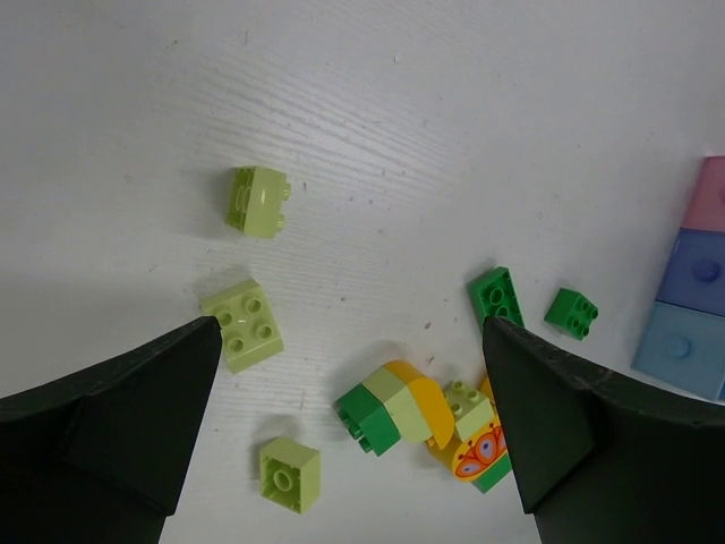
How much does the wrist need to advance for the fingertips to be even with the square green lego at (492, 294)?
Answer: 0.111 m.
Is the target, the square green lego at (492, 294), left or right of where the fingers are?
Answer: For the square green lego at (492, 294), it's right.
